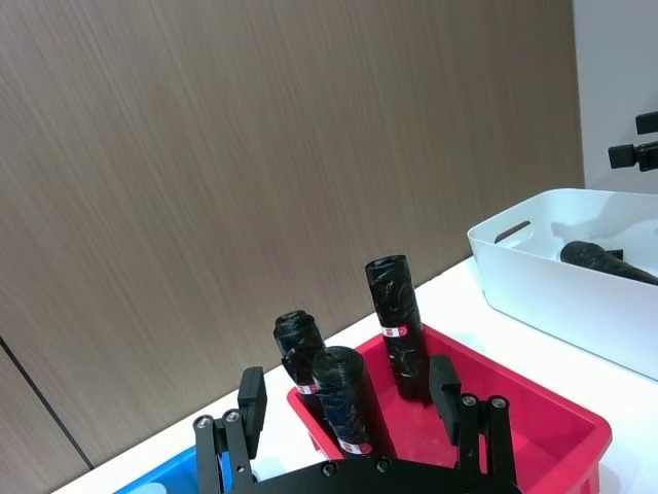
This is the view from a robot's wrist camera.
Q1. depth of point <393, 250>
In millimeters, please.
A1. Maybe 658 mm.

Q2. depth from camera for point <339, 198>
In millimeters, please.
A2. The depth is 597 mm.

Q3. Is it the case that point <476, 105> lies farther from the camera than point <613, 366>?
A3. Yes.

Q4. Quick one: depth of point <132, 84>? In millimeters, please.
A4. Maybe 456 mm.

